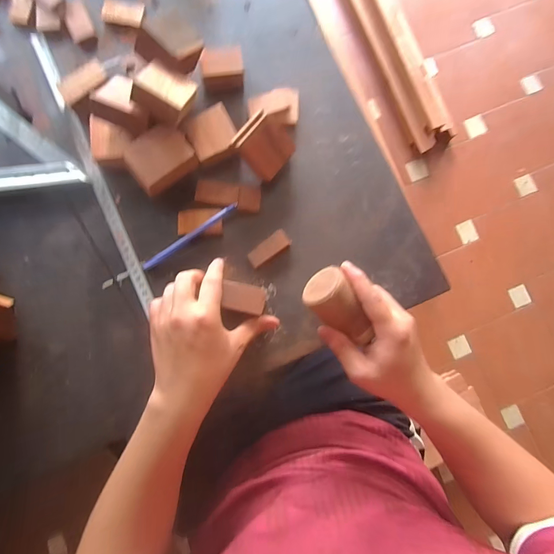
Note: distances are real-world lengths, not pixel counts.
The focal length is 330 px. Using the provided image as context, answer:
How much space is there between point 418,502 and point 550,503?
12.5 cm

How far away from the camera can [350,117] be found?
0.46m

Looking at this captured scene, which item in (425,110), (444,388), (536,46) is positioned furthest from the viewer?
(536,46)

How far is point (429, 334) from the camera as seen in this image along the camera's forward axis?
1.28 meters

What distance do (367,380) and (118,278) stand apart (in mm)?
316

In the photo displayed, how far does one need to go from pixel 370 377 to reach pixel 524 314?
134.6 centimetres

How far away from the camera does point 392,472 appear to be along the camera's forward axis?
410 millimetres

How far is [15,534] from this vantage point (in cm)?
110.9

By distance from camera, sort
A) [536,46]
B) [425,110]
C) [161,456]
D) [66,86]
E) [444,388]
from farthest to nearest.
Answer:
[536,46], [425,110], [66,86], [444,388], [161,456]

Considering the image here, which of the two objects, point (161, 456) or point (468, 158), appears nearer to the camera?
point (161, 456)

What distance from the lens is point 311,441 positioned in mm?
454

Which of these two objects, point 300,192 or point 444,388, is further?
point 300,192

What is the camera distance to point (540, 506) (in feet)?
1.11

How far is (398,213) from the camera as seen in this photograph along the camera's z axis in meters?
0.44

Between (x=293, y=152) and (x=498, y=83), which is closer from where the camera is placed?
(x=293, y=152)

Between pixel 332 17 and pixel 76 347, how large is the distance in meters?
1.70

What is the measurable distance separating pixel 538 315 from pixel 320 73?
138.8cm

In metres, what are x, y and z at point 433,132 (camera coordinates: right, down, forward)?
(0.595, -0.553, 1.310)

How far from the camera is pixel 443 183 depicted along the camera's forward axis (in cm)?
135.9

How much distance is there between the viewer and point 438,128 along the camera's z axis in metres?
1.31

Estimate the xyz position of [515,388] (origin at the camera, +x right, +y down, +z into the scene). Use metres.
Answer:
(0.930, 0.438, 1.330)

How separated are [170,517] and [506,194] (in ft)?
5.26

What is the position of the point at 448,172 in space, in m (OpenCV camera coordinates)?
(0.691, -0.421, 1.377)
